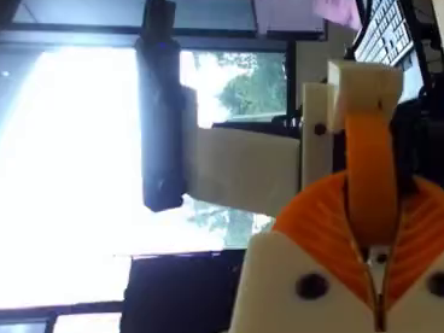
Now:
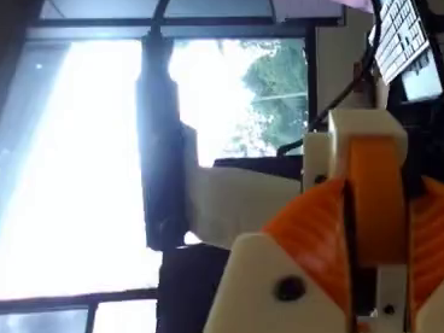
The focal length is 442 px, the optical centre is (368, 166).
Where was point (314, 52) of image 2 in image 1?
[294, 67]
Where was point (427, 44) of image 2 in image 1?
[411, 45]
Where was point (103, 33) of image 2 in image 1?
[79, 39]
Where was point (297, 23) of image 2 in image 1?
[278, 37]
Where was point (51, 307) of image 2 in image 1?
[5, 320]
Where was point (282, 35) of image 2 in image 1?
[263, 49]
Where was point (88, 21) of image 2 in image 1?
[64, 26]
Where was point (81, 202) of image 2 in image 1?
[45, 209]
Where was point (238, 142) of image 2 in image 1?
hidden
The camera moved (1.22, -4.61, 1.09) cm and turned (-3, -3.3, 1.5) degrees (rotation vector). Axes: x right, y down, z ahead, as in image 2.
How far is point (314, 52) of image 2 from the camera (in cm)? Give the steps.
Same point in image 1: (294, 67)
Lens distortion: small
Corrected for the turn = (294, 67) rotated by (3, 3.3, -1.5) degrees = (316, 45)
Shift in y = 45 - 52 = -7 px, too small to triangulate
Estimated depth ≈ 230.9 cm
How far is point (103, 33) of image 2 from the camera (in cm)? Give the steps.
Same point in image 1: (79, 39)
Lens distortion: small
Corrected for the turn = (79, 39) rotated by (3, 3.3, -1.5) degrees = (106, 26)
Shift in y = 26 - 33 = -7 px, too small to triangulate
Estimated depth ≈ 275.2 cm
